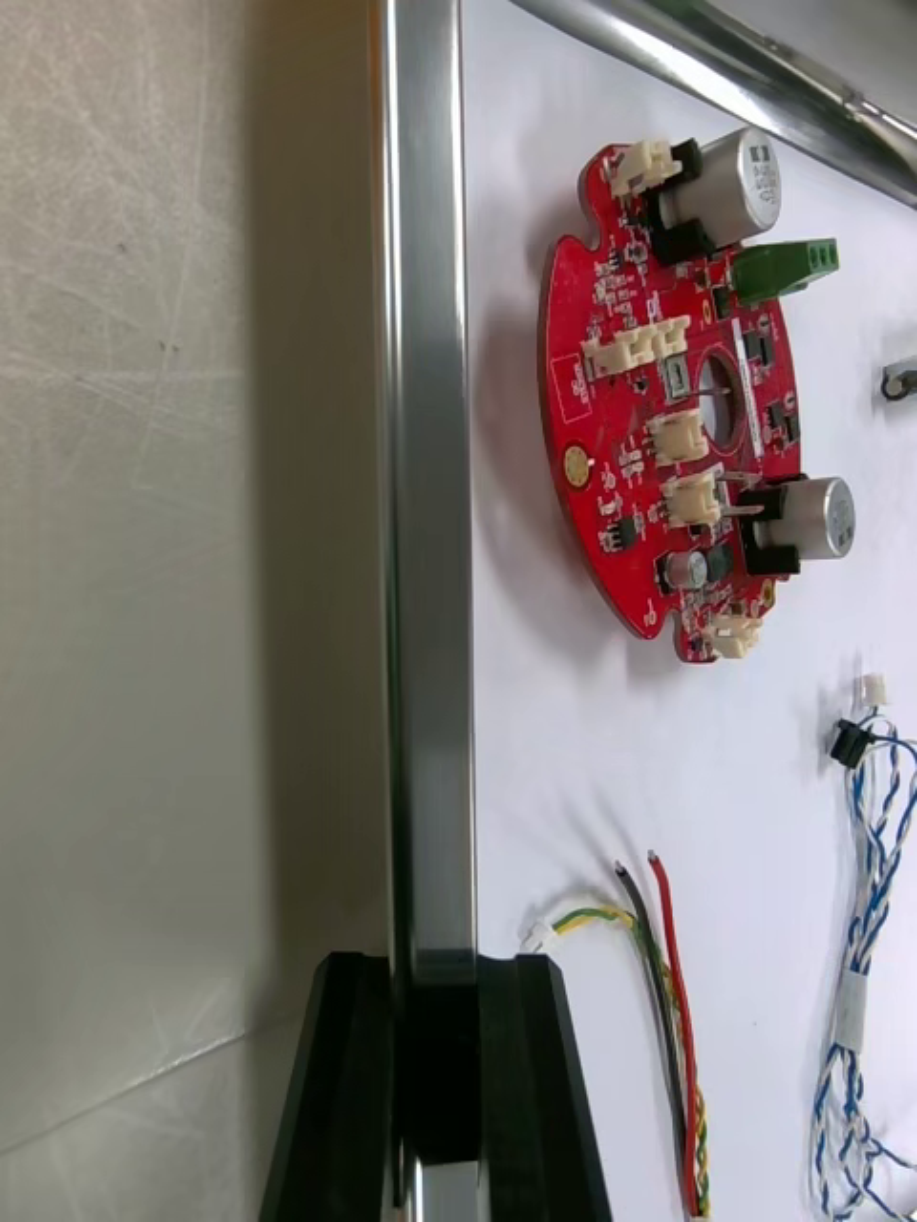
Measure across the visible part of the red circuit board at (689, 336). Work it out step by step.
Actual size ≈ 10.0 cm
Edge pixels: (676, 144), (711, 661)
Size in pixels = √((711 − 676)² + (661 − 144)²) = 518 px
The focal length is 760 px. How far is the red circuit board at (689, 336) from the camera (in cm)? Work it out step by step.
Depth = focal length × actual size ÷ size in pixels = 760 × 10.0 ÷ 518 = 14.7 cm
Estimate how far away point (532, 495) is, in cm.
13.5
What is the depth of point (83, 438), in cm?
9.1
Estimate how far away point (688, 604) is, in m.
0.155
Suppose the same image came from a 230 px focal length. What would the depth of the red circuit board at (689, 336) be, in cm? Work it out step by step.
Depth = focal length × actual size ÷ size in pixels = 230 × 10.0 ÷ 518 = 4.4 cm
